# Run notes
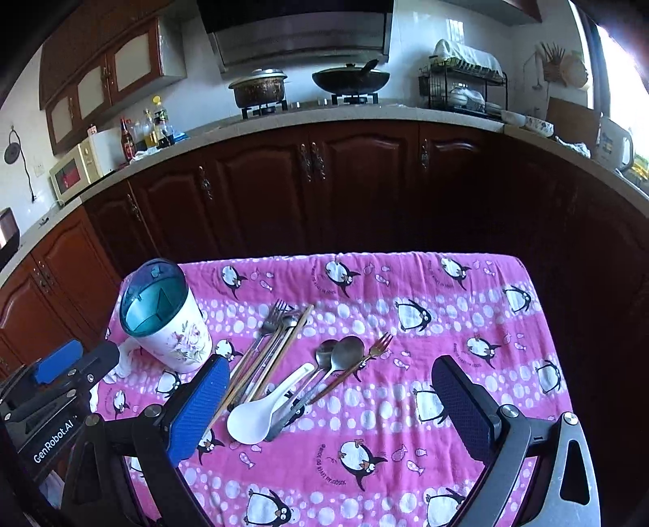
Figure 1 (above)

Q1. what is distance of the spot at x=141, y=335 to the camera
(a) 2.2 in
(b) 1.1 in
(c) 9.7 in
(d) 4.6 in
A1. (c) 9.7 in

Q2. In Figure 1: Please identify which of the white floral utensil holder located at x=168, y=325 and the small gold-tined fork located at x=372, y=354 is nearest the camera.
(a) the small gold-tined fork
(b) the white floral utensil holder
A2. (b) the white floral utensil holder

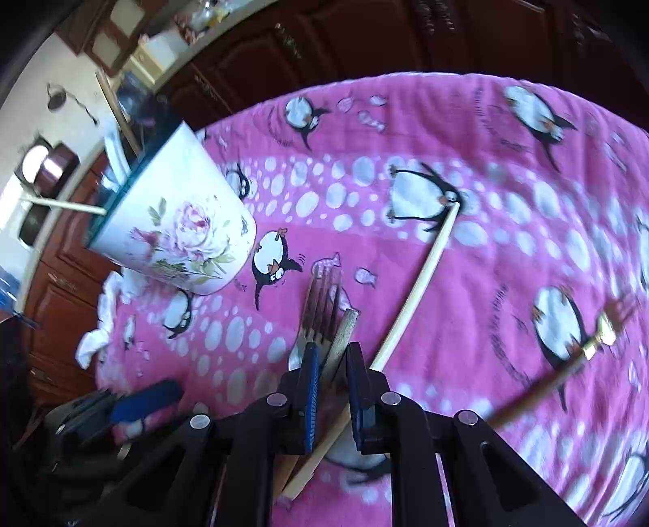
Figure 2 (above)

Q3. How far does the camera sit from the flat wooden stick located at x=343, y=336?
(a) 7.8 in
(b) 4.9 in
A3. (b) 4.9 in

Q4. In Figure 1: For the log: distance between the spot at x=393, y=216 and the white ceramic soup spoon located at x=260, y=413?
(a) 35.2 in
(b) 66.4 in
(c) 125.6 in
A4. (a) 35.2 in

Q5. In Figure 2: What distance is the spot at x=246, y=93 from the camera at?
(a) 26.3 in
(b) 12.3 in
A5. (a) 26.3 in

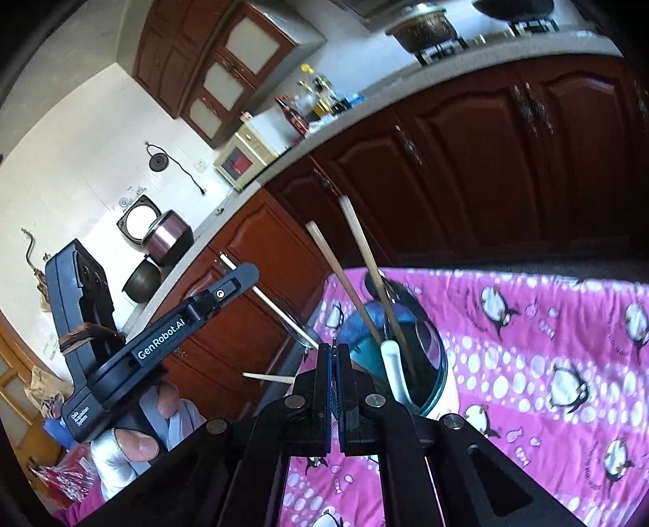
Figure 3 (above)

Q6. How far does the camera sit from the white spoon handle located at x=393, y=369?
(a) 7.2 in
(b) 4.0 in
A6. (a) 7.2 in

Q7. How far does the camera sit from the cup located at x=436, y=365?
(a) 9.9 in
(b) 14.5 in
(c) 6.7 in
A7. (c) 6.7 in

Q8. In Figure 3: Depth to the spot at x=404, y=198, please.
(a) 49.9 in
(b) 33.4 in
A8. (b) 33.4 in

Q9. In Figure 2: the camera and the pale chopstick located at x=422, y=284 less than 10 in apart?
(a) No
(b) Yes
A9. (b) Yes

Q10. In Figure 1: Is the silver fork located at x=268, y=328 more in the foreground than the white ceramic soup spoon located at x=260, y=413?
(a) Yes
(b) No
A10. (b) No

